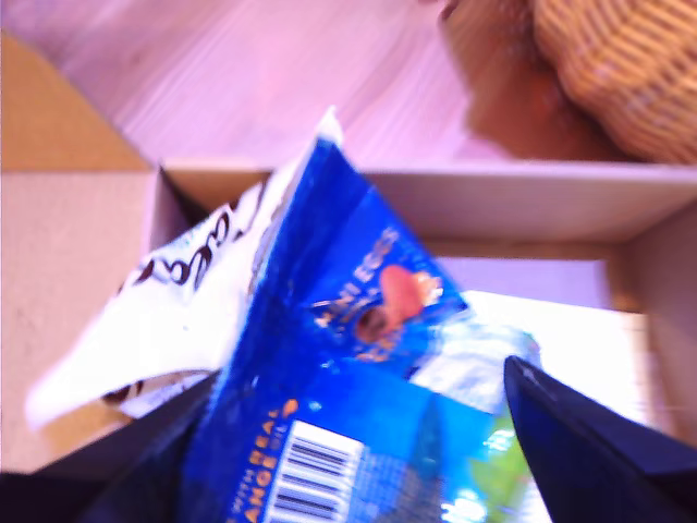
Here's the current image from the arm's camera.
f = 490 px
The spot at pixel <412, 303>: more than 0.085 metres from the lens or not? yes
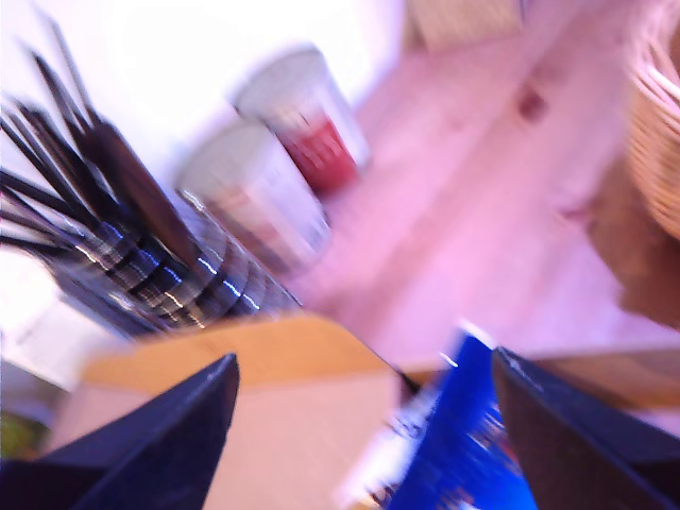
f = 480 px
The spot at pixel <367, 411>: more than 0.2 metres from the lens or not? yes
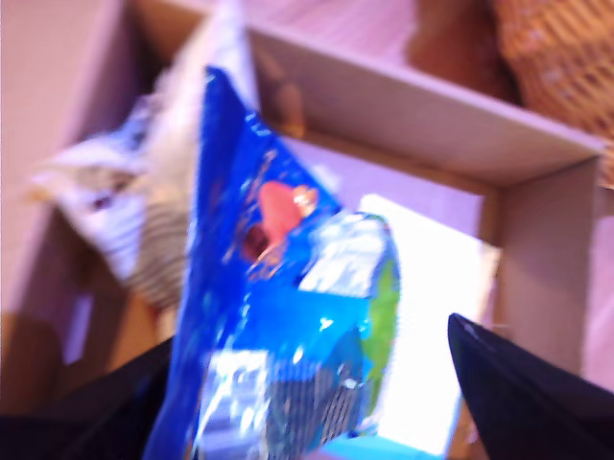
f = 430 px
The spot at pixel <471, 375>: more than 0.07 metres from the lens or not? yes
